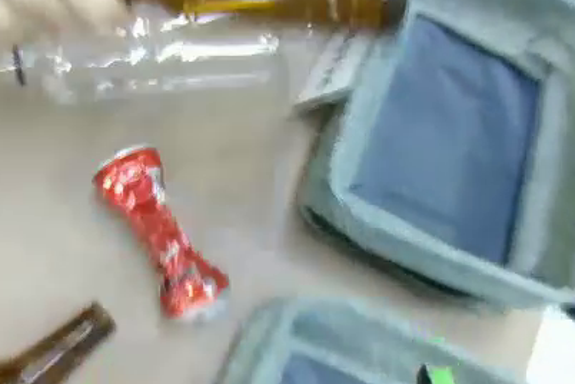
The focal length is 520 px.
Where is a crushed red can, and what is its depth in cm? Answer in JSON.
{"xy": [129, 179], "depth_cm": 34.0}
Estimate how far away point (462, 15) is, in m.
0.451
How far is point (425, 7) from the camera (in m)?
0.452
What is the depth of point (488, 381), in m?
0.352
